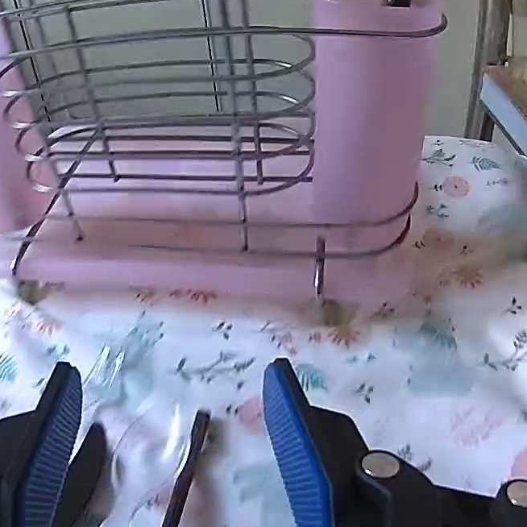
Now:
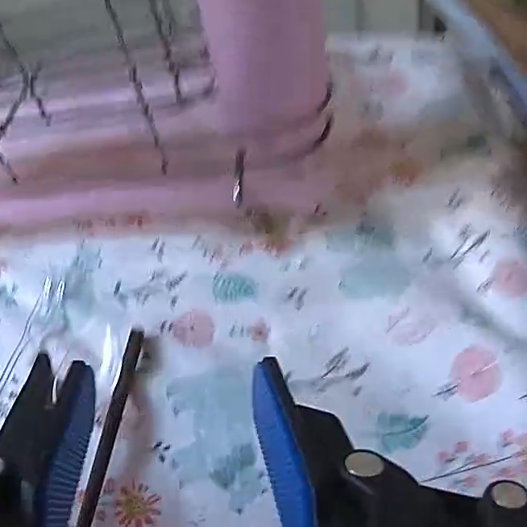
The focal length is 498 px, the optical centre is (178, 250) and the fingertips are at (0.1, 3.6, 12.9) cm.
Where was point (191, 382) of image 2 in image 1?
[259, 469]
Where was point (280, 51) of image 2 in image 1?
[385, 146]
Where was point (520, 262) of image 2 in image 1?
out of view
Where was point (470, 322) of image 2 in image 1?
out of view
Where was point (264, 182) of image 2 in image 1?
[340, 273]
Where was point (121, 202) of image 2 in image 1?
[191, 276]
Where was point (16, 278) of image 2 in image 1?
[68, 340]
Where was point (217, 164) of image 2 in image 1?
[298, 250]
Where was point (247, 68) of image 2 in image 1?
[348, 157]
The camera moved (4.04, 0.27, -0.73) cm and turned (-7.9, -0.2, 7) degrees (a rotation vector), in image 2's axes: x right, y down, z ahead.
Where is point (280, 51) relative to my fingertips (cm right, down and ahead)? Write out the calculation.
Match in image 1: (385, 146)
Lens distortion: too large to triangulate
Estimated depth: about 19.9 cm
Right of the camera: about 4.4 cm
Down from the camera: about -8.6 cm
From the fingertips = (right, down, depth) - fingertips = (4.4, -8.6, 19.9) - (0.1, 3.6, 12.9) = (4.3, -12.2, 7.0) cm
Between the fingers? no
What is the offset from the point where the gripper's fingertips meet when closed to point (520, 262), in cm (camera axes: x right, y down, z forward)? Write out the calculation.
Match in image 1: out of view, so can't triangulate
Estimated depth: about 20.1 cm
Right of the camera: about 16.7 cm
Down from the camera: about 0.6 cm
From the fingertips = (right, down, depth) - fingertips = (16.7, 0.6, 20.1) - (0.1, 3.6, 12.9) = (16.6, -3.0, 7.2) cm
Between the fingers? no
